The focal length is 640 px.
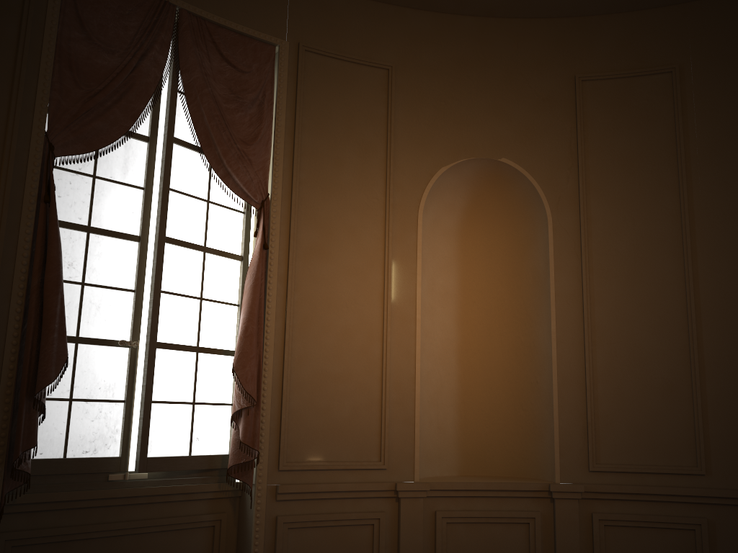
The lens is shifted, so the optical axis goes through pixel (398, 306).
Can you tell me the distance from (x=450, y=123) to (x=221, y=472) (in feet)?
9.32

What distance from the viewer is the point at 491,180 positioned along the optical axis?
15.7ft

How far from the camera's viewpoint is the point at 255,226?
4.25 metres

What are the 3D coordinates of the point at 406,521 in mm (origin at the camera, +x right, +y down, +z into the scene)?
(48, 1357, 4019)

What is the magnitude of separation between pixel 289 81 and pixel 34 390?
2.48 m

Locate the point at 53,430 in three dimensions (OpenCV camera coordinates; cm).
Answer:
(-180, 65, 333)

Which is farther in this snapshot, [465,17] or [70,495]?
[465,17]

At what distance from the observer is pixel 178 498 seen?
12.1 ft

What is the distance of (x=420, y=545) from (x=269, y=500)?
0.99m

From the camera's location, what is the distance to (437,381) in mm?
4632

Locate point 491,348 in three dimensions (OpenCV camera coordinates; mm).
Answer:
(694, 321, 4787)

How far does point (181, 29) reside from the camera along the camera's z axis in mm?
3875

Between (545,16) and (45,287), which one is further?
(545,16)

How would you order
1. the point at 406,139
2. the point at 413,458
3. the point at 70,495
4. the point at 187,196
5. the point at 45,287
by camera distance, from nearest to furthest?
the point at 45,287
the point at 70,495
the point at 187,196
the point at 413,458
the point at 406,139

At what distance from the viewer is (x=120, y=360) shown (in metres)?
3.59

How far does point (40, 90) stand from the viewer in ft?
10.6

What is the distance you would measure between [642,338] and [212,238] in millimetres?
2881

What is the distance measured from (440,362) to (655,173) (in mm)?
2006

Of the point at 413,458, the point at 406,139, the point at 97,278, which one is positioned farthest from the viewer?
the point at 406,139

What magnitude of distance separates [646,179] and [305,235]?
7.85ft

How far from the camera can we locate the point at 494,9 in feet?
15.4

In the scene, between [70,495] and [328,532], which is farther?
[328,532]

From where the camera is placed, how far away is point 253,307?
12.5 ft
